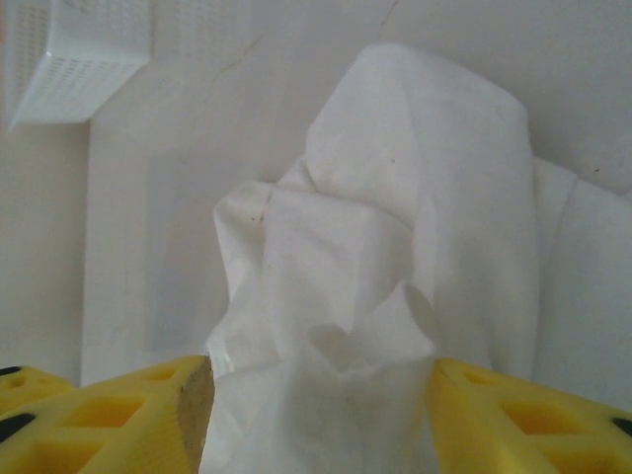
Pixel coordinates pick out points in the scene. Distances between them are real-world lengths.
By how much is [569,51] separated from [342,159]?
0.103 metres

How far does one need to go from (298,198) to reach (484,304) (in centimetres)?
10.7

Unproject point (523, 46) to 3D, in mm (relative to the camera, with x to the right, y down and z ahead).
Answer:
(86, -78, 158)

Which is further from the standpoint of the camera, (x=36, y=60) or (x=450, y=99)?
(x=36, y=60)

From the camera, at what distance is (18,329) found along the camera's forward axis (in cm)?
60.8

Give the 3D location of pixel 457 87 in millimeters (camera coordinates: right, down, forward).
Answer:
(52, -55, 141)

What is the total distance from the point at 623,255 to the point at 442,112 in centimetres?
7.5

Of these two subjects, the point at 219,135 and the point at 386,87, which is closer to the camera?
the point at 386,87

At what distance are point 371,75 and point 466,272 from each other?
10.1 centimetres

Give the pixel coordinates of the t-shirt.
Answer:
[415,197]

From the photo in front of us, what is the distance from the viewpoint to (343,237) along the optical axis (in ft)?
0.586

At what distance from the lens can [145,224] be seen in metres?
0.443

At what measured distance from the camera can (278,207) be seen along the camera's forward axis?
0.203m

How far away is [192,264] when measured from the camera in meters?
0.360

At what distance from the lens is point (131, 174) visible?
0.479m

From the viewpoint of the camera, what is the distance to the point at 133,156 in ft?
1.568

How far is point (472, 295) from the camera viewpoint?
0.120 m

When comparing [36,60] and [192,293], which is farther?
[36,60]
